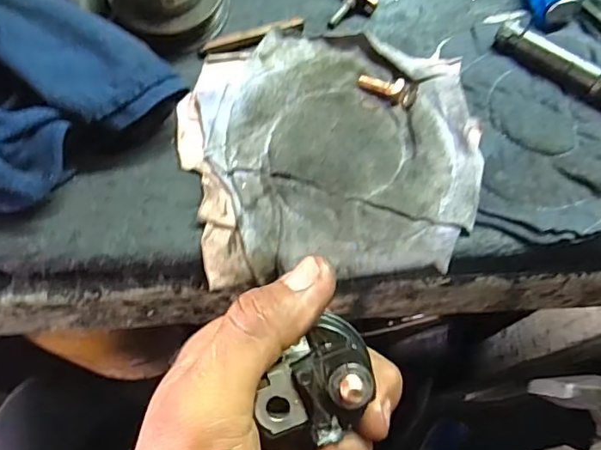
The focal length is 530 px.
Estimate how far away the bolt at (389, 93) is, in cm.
30.9
